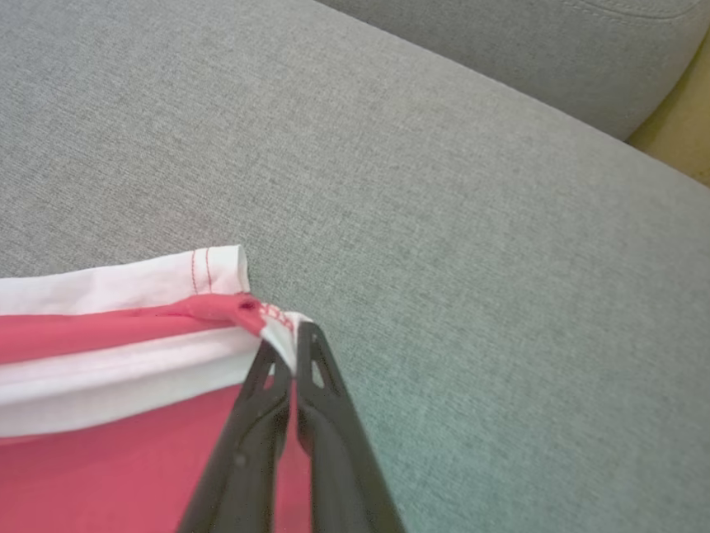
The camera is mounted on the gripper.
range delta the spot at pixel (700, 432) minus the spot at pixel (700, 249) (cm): -3.3
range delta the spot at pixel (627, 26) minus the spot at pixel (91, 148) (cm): 13.4
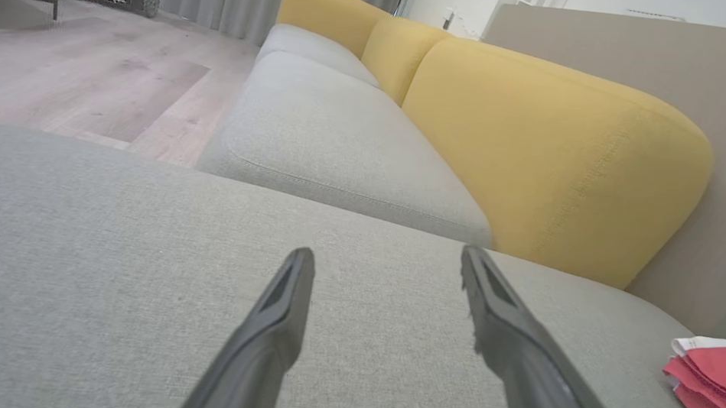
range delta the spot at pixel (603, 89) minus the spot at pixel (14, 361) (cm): 51.8
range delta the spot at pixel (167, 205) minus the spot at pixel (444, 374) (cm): 7.1
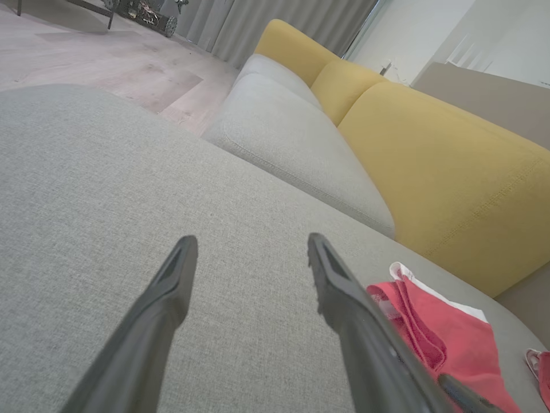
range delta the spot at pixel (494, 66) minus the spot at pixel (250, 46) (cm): -177.6
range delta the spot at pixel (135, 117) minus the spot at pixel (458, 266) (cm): -34.3
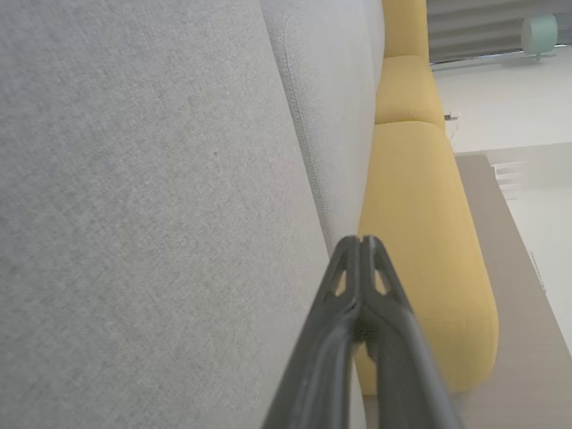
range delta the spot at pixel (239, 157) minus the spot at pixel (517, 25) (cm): -279.1
